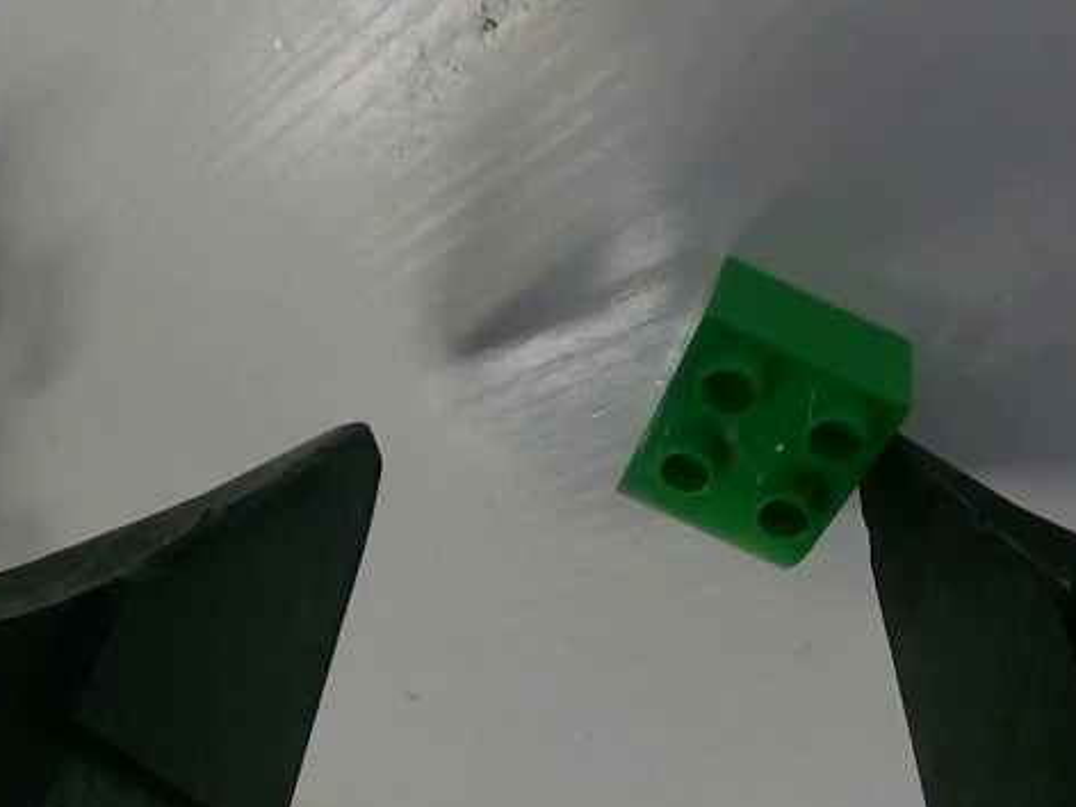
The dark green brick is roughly 0.03 meters across.
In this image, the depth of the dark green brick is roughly 0.13 meters.
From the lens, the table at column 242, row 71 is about 0.14 meters away.
